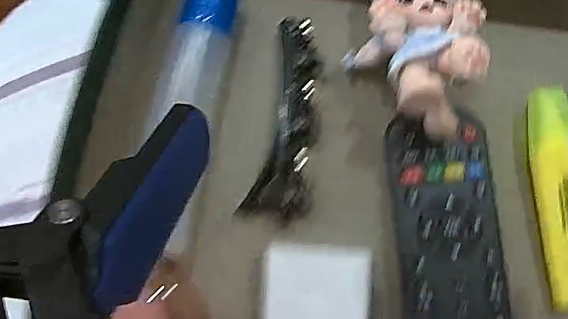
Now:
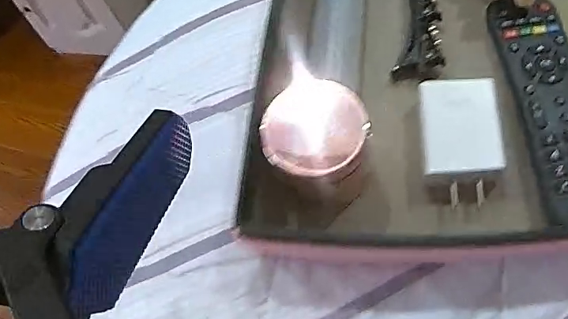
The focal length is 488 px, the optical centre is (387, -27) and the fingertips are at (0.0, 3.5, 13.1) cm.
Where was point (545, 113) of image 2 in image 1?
[436, 297]
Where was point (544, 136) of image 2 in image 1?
out of view
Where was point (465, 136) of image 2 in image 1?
out of view
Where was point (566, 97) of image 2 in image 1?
[470, 280]
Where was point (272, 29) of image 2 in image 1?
[72, 143]
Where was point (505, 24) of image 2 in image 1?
[408, 156]
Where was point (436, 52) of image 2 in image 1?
[300, 192]
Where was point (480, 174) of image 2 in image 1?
out of view
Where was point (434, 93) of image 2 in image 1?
[283, 267]
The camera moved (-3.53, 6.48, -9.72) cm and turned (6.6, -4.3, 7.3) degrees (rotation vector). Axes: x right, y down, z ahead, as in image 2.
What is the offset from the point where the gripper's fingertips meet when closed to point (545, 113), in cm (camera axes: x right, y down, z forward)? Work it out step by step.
Same point in image 1: (436, 297)
Lens distortion: too large to triangulate
Estimated depth ≈ 23.5 cm
Right of the camera ≈ 8.1 cm
Down from the camera ≈ 7.2 cm
From the fingertips = (right, down, depth) - fingertips = (8.1, 7.2, 23.5) - (0.0, 3.5, 13.1) = (8.1, 3.7, 10.4) cm
Would closing now pinch that exact spot? no
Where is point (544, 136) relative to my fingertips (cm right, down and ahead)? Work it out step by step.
Same point in image 1: out of view, so can't triangulate
Estimated depth ≈ 22.5 cm
Right of the camera ≈ 7.8 cm
Down from the camera ≈ 8.2 cm
From the fingertips = (right, down, depth) - fingertips = (7.8, 8.2, 22.5) - (0.0, 3.5, 13.1) = (7.8, 4.7, 9.4) cm
Would closing now pinch that exact spot? no
